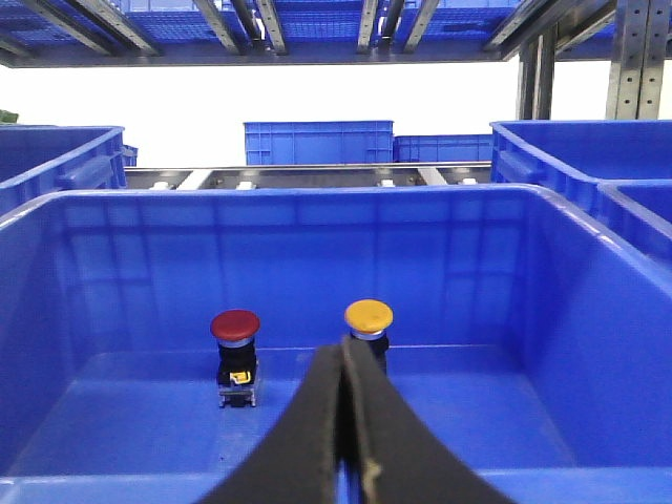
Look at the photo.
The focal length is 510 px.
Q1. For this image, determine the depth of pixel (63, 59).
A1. approx. 172.2 centimetres

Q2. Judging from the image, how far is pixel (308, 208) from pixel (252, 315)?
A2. approx. 9.9 centimetres

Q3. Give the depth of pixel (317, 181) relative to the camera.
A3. approx. 104.4 centimetres

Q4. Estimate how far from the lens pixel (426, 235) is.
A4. approx. 44.2 centimetres

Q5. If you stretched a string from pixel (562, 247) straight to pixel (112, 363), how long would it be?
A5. approx. 39.1 centimetres

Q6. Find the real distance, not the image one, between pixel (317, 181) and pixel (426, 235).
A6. approx. 62.4 centimetres

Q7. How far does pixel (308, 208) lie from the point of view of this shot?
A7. approx. 43.2 centimetres

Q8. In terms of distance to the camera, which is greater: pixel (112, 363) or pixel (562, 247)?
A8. pixel (112, 363)

